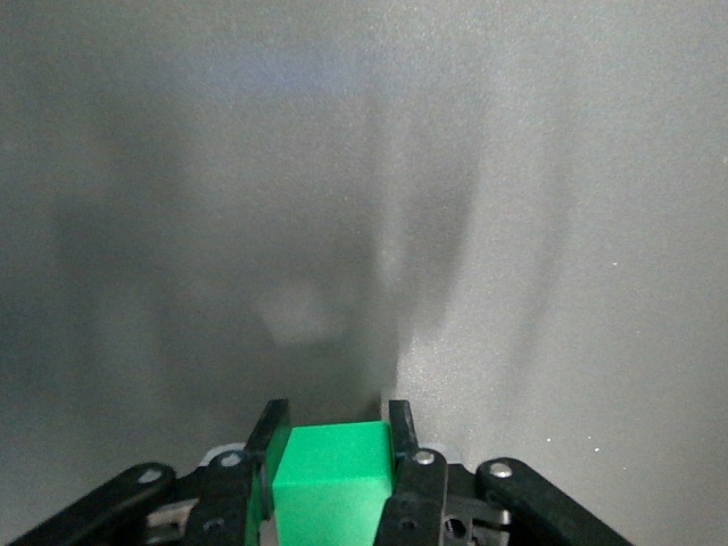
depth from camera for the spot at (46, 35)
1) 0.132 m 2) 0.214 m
1) 0.132 m
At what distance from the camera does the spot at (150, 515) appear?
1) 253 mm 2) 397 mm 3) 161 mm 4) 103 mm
4) 103 mm
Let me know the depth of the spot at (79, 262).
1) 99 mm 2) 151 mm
2) 151 mm
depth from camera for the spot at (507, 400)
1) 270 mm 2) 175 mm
2) 175 mm
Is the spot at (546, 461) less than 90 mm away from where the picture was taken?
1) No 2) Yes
1) No
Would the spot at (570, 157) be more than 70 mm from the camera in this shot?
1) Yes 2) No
1) Yes
